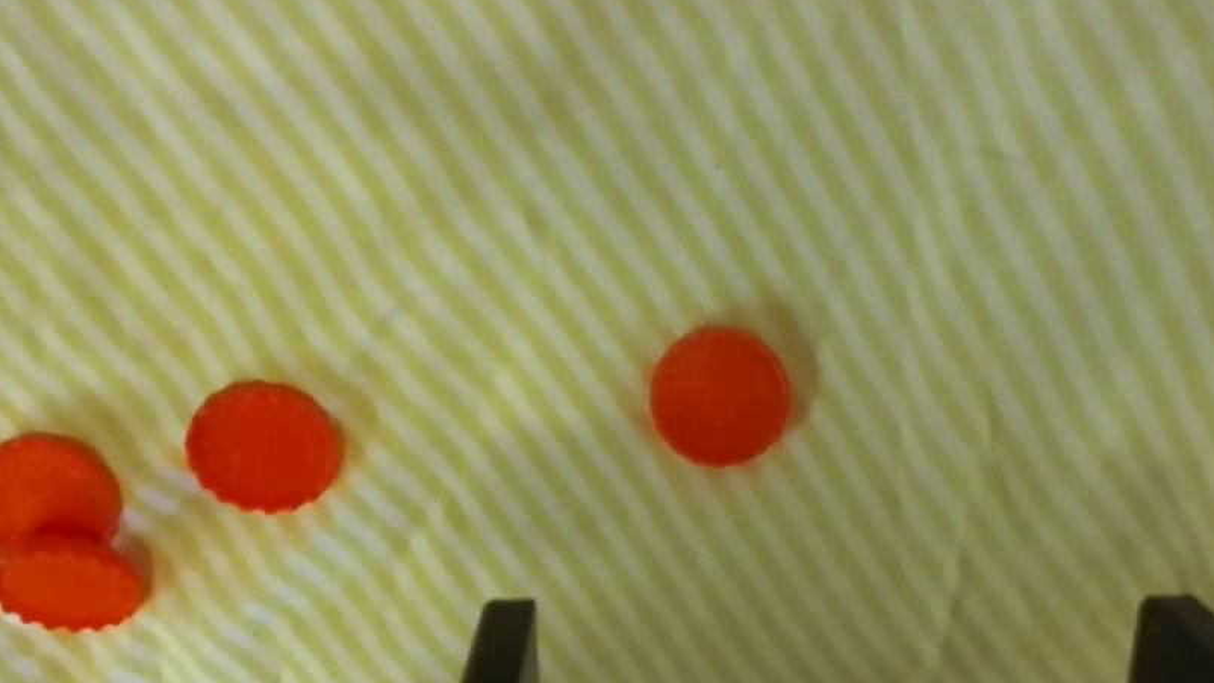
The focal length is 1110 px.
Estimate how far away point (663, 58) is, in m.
0.22
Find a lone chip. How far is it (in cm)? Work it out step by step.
Pixel: (721, 394)
Opposite edges: (650, 396), (793, 396)
Size in pixels = 793 − 650 = 143 px
Physical size ≈ 3.2 cm
Depth = focal length × physical size ÷ size in pixels = 1110 × 3.2 ÷ 143 = 24.8 cm
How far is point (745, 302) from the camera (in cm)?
24.3
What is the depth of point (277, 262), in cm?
23.4
